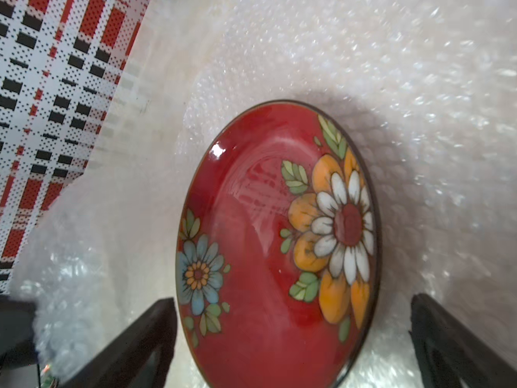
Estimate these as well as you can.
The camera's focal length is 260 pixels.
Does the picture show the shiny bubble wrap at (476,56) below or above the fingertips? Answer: above
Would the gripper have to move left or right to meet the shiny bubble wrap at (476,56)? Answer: right
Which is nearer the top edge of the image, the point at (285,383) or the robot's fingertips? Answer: the robot's fingertips
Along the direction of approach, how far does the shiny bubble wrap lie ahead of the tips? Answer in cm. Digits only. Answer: 6.0
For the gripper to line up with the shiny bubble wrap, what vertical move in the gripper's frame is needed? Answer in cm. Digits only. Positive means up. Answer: 8.0
